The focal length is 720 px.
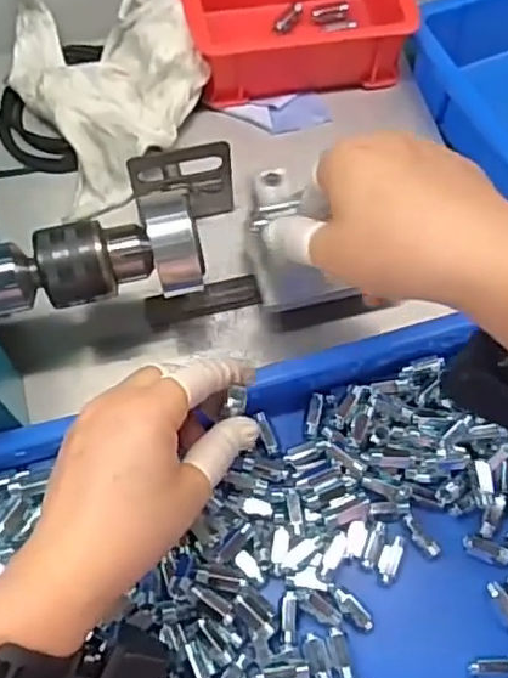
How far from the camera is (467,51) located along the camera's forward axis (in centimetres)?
55.7

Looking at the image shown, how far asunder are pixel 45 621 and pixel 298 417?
19.7cm

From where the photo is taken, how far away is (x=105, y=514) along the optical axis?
0.30 meters

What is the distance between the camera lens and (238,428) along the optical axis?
364mm

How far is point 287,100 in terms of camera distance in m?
0.53

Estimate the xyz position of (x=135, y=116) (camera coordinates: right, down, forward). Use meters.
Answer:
(-0.076, -0.145, 0.502)

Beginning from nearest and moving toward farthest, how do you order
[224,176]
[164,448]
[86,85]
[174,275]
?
[164,448] → [174,275] → [224,176] → [86,85]

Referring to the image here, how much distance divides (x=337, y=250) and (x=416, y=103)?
0.924 ft

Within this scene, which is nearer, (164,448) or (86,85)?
(164,448)

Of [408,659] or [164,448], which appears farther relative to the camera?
[408,659]

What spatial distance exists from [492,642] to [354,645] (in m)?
0.08

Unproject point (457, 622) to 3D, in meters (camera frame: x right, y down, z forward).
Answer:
(0.114, 0.159, 0.385)

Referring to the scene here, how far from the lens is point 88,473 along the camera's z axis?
0.31 metres

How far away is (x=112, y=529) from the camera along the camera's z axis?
0.30 meters

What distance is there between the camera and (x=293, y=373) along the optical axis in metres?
0.44

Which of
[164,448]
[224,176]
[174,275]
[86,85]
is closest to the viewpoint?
[164,448]

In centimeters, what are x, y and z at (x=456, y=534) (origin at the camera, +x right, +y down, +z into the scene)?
(11.8, 11.4, 40.5)

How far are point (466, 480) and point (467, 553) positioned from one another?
4.2 cm

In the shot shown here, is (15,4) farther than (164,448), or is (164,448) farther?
(15,4)

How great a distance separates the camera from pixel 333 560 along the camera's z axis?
15.11 inches

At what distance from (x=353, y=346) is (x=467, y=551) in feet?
0.46

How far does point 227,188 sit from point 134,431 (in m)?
0.21

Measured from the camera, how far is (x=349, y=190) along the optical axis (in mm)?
303
